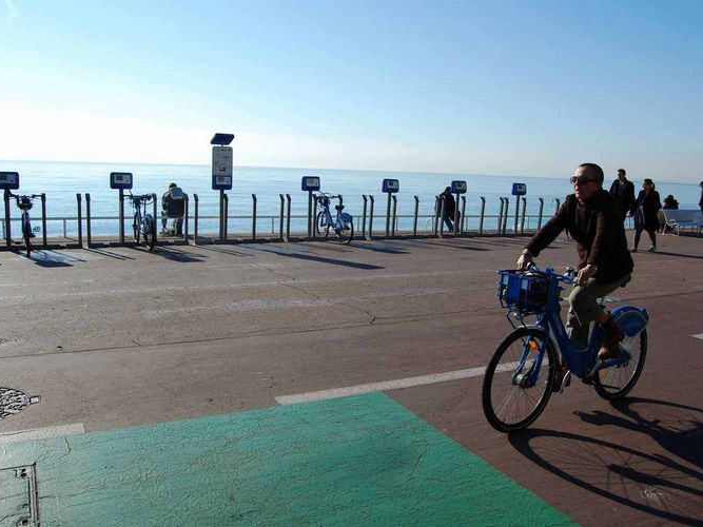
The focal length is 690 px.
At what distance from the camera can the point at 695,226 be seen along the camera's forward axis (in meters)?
22.9

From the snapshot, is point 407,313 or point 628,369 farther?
point 407,313

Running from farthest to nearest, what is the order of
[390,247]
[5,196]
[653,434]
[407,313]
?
[390,247] > [5,196] > [407,313] > [653,434]

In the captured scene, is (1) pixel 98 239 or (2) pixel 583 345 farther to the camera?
(1) pixel 98 239

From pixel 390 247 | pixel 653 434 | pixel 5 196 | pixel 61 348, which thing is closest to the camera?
pixel 653 434

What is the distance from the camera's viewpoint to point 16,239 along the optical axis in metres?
15.1

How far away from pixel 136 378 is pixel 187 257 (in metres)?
7.70

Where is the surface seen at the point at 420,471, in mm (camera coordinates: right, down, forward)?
(420, 1276, 4222)

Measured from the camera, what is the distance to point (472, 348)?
7.17m

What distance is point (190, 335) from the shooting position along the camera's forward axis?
24.5 ft

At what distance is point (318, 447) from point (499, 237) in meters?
16.8

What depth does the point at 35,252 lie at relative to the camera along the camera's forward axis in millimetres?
13516

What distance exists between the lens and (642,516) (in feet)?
12.5

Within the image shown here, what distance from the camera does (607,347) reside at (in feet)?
17.1

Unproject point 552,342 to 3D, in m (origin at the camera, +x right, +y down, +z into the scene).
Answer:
(1.44, 0.56, 4.91)

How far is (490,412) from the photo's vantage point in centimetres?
475

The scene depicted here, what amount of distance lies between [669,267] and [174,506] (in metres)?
12.9

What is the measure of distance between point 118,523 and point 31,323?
4.91m

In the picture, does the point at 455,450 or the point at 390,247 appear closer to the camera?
the point at 455,450

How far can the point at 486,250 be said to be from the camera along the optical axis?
16.6 m

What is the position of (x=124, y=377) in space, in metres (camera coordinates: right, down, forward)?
(-1.93, 0.97, 5.93)

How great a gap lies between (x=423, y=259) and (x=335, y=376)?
8448 mm

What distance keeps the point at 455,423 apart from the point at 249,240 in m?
11.9
